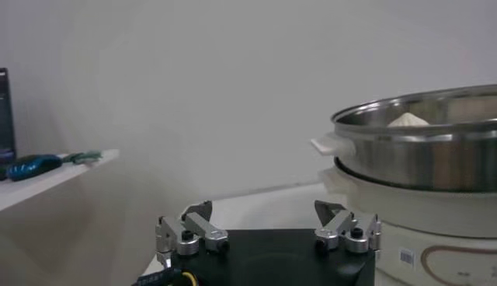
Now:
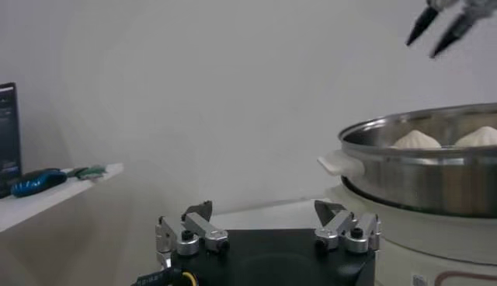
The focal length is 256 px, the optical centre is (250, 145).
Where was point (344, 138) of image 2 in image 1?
[337, 120]
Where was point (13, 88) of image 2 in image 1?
[5, 73]
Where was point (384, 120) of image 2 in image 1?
[377, 104]
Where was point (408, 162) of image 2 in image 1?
[398, 141]
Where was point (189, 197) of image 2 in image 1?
[185, 184]
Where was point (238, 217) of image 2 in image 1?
[233, 202]
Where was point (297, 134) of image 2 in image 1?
[293, 119]
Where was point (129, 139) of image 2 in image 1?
[124, 125]
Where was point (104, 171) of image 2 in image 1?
[100, 156]
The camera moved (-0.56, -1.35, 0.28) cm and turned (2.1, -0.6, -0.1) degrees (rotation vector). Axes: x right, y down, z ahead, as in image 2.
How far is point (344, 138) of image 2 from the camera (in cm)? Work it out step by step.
Match in image 1: (337, 120)
Lens distortion: small
Corrected for the turn = (337, 120) rotated by (-2.1, 0.6, 0.1) degrees = (340, 130)
Shift in y = 130 - 138 = -8 px, too small to triangulate
Estimated depth ≈ 40.7 cm
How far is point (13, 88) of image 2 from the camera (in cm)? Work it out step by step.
Match in image 1: (5, 73)
Lens distortion: small
Corrected for the turn = (5, 73) rotated by (-2.1, 0.6, 0.1) degrees = (12, 83)
Shift in y = 83 - 88 = -5 px, too small to triangulate
Estimated depth ≈ 63.5 cm
